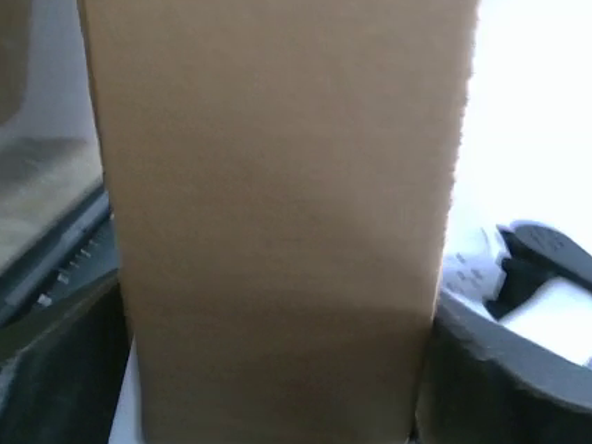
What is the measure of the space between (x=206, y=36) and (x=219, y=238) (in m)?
0.04

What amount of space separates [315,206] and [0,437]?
2.41 inches

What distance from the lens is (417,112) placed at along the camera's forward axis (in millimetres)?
91

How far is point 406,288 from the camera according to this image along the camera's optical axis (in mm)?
109

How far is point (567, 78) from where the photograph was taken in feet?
2.45

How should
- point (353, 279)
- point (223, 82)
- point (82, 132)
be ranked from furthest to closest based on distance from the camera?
point (82, 132) > point (353, 279) > point (223, 82)

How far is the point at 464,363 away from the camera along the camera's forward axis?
0.09 meters

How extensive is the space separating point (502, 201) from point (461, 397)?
0.80 metres

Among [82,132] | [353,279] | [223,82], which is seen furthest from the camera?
[82,132]

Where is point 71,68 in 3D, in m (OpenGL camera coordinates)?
(-0.127, 0.087, -0.301)

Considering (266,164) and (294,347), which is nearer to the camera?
(266,164)

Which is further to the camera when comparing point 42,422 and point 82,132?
point 82,132

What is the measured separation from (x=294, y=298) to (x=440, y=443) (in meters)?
0.04

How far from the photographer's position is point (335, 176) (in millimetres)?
97

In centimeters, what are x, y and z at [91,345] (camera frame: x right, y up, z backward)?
(-4.3, -2.6, -11.5)

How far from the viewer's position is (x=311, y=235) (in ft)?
0.34

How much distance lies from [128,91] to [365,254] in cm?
5.2

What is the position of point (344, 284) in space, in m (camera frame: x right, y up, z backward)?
(0.010, -0.012, -0.109)

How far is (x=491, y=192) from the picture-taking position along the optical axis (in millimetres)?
832

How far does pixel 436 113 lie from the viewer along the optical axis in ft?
0.30

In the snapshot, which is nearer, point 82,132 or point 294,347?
point 294,347

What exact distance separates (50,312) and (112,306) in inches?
0.75

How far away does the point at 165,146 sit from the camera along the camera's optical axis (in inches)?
3.70
